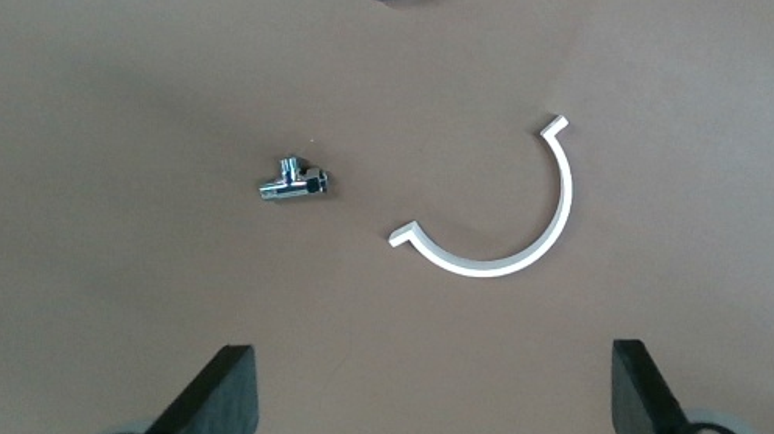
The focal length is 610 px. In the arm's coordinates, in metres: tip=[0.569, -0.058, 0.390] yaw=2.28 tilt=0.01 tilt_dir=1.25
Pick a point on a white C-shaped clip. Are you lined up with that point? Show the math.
White C-shaped clip: pixel (410, 234)
Going straight down, the gripper lands at: (461, 153)
Gap right in the image ≈ -0.048 m
Gap up in the image ≈ -0.071 m
Image right, in the arm's axes = (cos(yaw), sin(yaw)) = (cos(2.28), sin(2.28)) = (-0.651, 0.759)
Image up, in the arm's axes = (-sin(yaw), cos(yaw)) = (-0.759, -0.651)
Move = gap right × image right + gap up × image up = -0.048 × (-0.651, 0.759) + (-0.071) × (-0.759, -0.651) = (0.085, 0.010) m
Target = tip + move = (0.569, -0.058) + (0.085, 0.010) = (0.654, -0.048) m
Distance to move = √(0.085² + 0.010²) = 0.086 m
Lined up (within 0.02 m)? 0.086 ≥ 0.02, so no
